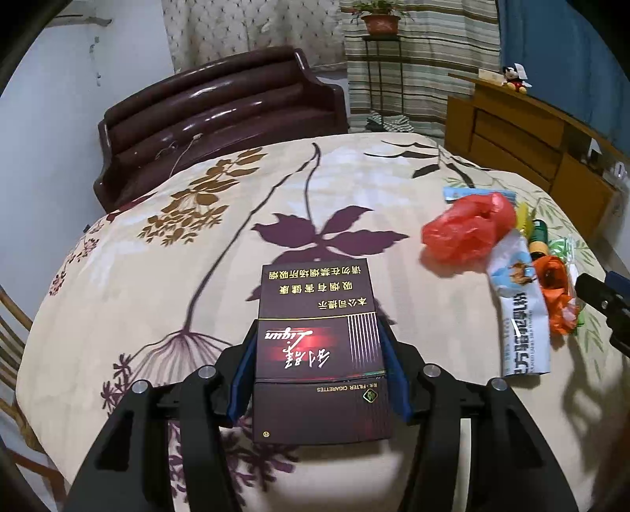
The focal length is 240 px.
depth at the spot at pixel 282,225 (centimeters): 21.7
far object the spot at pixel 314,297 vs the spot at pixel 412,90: spot at pixel 412,90
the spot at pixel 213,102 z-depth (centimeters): 151.4
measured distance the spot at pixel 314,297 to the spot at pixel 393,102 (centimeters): 218.3
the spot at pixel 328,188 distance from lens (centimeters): 25.0
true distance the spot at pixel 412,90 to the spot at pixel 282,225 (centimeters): 215.7
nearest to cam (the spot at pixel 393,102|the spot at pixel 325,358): spot at pixel 325,358
